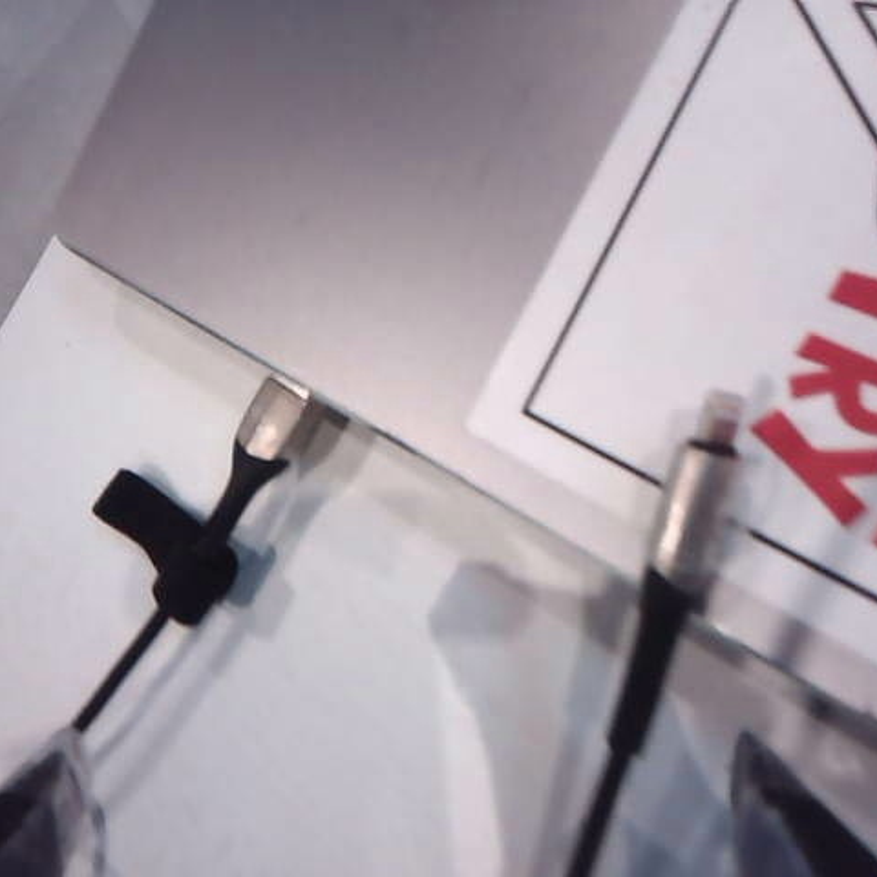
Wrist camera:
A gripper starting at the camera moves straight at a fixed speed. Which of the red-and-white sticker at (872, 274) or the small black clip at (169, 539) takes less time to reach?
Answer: the red-and-white sticker
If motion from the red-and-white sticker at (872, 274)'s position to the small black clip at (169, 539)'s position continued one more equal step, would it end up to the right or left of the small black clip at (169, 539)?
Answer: left
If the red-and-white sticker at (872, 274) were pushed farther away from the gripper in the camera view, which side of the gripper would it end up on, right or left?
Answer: right
